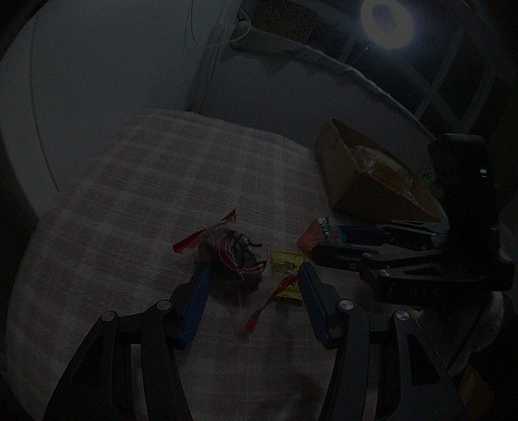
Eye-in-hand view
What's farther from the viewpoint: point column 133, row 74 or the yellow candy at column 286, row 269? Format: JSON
{"result": "point column 133, row 74"}
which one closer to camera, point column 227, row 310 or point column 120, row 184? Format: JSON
{"result": "point column 227, row 310"}
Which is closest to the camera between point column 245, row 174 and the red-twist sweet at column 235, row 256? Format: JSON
{"result": "red-twist sweet at column 235, row 256"}
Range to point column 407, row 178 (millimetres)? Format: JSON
{"result_mm": 262}
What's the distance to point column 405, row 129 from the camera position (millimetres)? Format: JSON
{"result_mm": 624}
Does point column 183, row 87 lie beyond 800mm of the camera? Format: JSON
{"result": false}
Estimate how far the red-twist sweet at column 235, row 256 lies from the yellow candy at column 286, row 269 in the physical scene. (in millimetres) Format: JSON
{"result_mm": 49}
